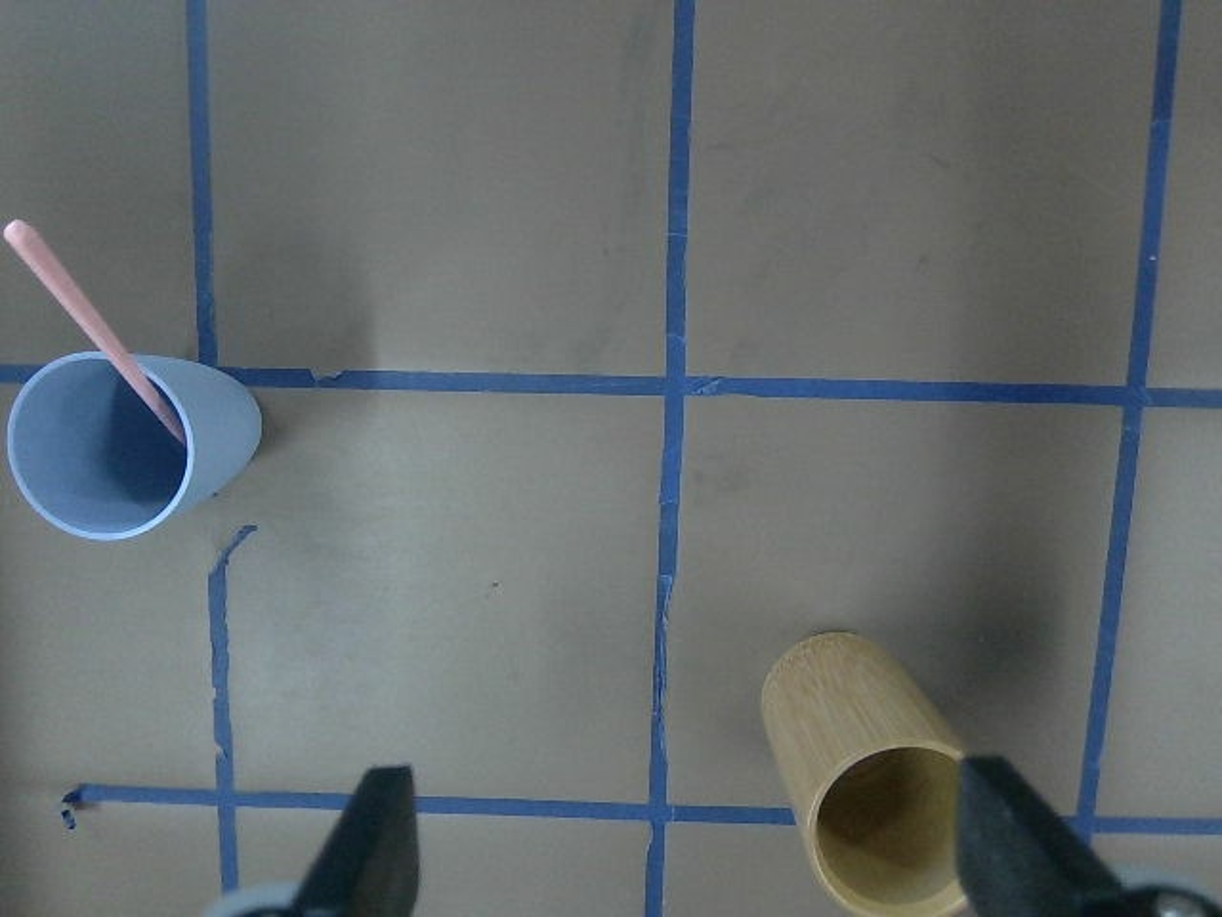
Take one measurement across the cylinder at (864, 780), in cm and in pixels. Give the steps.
True size ≈ 7.4 cm
Endpoints: (792, 805), (961, 748)
Apparent size = √((961 − 792)² + (805 − 748)²) = 178 px
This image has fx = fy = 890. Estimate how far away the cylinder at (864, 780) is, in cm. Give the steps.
Depth = focal length × true size / apparent size = 890 × 7.4 / 178 = 37.0 cm
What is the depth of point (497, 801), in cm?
49.7
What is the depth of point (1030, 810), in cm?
12.4
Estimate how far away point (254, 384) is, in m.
0.47
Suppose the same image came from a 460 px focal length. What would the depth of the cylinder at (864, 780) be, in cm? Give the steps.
Depth = focal length × true size / apparent size = 460 × 7.4 / 178 = 19.1 cm
